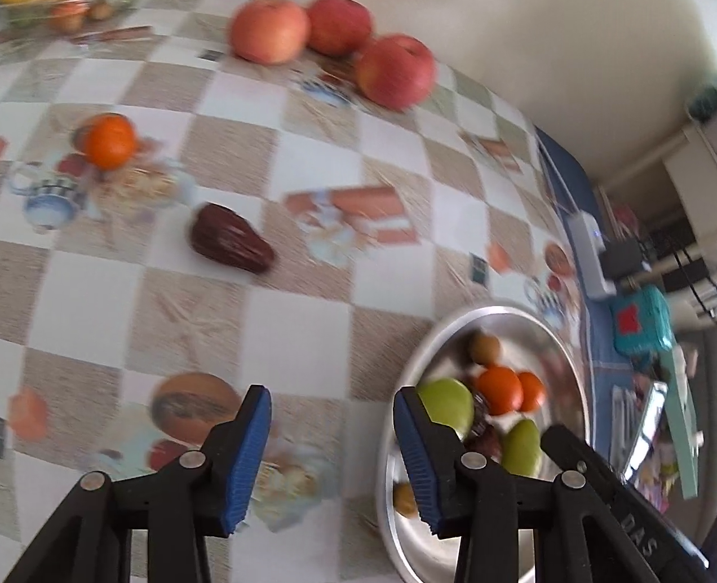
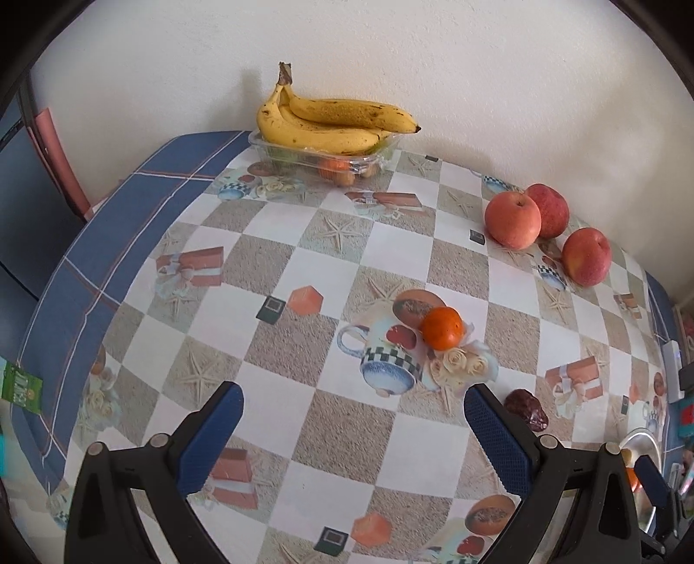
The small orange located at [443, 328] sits 20.0cm from the camera.
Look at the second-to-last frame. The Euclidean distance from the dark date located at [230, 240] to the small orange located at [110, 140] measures 10.7cm.
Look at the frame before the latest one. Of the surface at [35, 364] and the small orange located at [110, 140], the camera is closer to the surface at [35, 364].
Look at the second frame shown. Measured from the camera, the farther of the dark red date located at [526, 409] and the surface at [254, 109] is the surface at [254, 109].
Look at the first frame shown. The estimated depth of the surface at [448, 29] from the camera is 35.6cm.
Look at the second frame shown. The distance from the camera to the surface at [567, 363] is 21.1cm.
